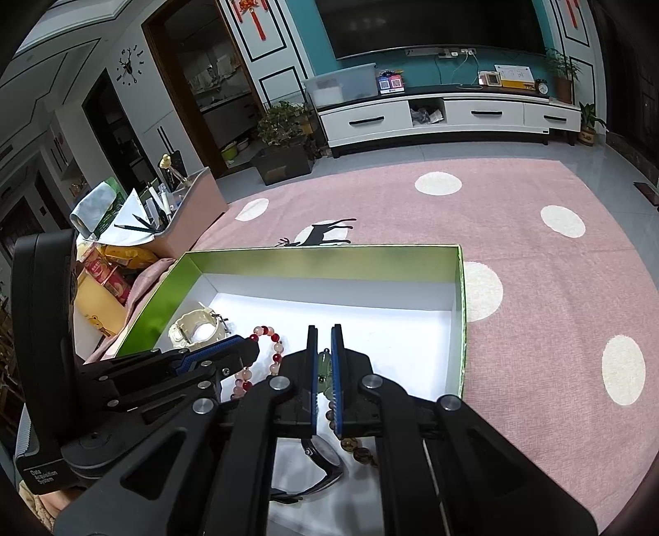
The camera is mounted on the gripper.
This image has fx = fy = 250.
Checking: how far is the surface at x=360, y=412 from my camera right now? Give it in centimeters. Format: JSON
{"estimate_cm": 6.8}
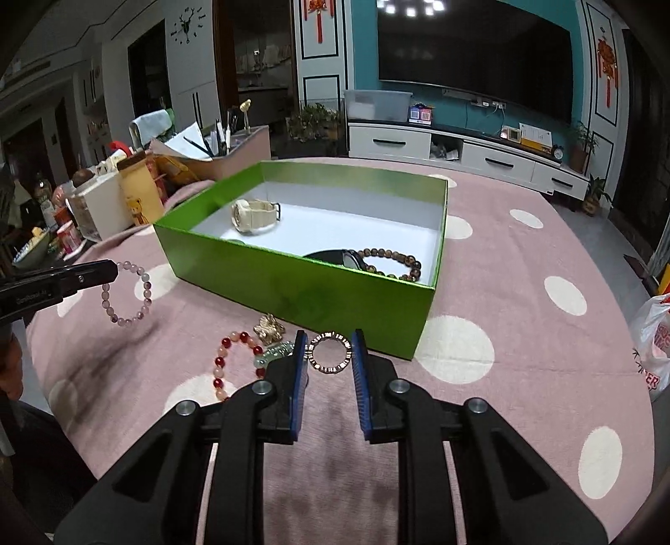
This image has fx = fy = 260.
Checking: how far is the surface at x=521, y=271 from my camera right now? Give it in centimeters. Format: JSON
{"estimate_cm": 25.0}
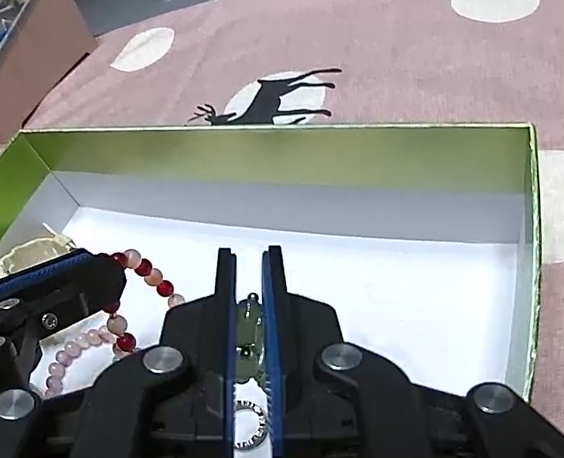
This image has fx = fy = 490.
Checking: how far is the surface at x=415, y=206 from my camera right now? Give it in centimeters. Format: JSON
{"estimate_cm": 20.4}
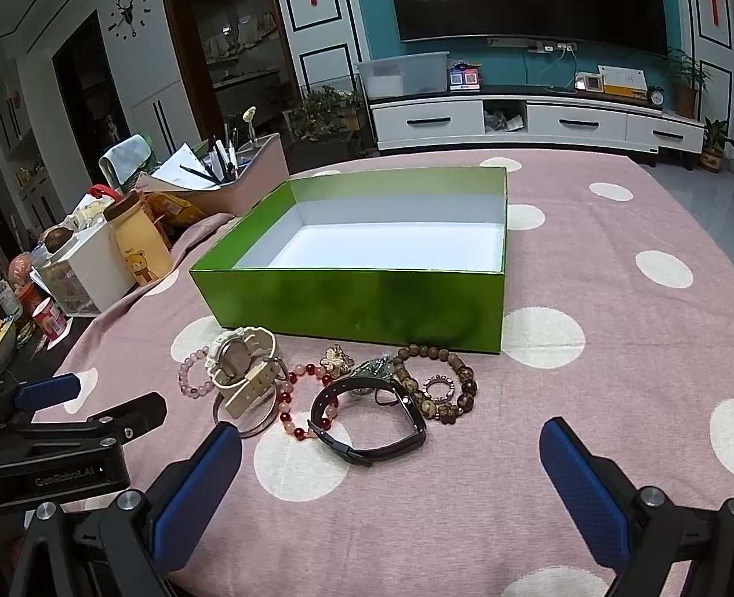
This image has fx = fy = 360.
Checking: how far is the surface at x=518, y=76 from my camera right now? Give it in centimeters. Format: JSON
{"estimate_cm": 169.5}
